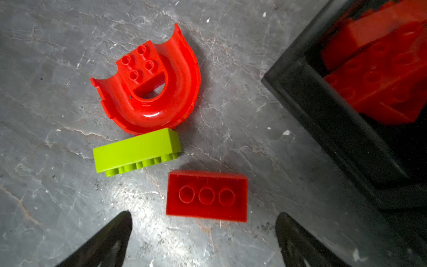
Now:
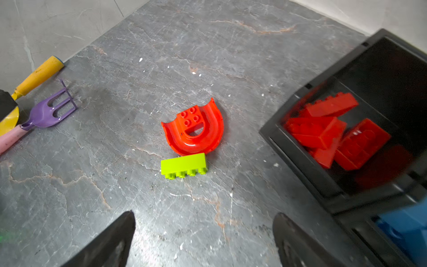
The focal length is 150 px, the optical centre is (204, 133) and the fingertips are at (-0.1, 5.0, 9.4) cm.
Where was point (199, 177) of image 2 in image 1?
[169, 163]
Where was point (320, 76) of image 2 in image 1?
out of view
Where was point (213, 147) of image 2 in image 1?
[184, 116]
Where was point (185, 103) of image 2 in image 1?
[133, 42]
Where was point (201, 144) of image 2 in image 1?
[164, 111]
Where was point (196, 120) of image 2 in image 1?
[150, 70]
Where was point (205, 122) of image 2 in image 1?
[168, 72]
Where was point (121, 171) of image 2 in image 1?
[45, 166]
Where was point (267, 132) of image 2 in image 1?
[278, 79]
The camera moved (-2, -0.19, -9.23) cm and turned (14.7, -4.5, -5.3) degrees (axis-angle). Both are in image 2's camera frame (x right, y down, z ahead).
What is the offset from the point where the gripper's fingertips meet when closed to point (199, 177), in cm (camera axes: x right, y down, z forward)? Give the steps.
In image 1: (169, 163)
Lens distortion: small
Corrected for the turn = (169, 163) rotated by (-14.7, 4.5, 5.3) degrees = (174, 202)
Shift in x = 174 - 199 = -25 px
Pixels from centre = 174 - 204 = -30 px
Depth = (focal length * move right - pixels from centre * move ahead) / shift = (150 * (-2) - (-30) * (-9.23)) / (-25) = (-300 - 276.9) / (-25) = -576.9 / (-25) = 23.1 cm
Right of the camera ~ -0.8 cm
Down from the camera ~ 6.4 cm
Offset = (right, down, depth) - fingertips = (-0.8, 6.4, 23.1) - (-0.1, 5.0, 9.4) = (-0.7, 1.4, 13.7) cm
Between the fingers? no
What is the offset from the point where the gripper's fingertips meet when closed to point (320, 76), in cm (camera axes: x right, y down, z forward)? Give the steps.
In image 1: out of view, so can't triangulate
Estimated depth ~ 17.2 cm
Right of the camera ~ 13.4 cm
Down from the camera ~ -6.1 cm
Offset = (right, down, depth) - fingertips = (13.4, -6.1, 17.2) - (-0.1, 5.0, 9.4) = (13.5, -11.1, 7.8) cm
Between the fingers? no
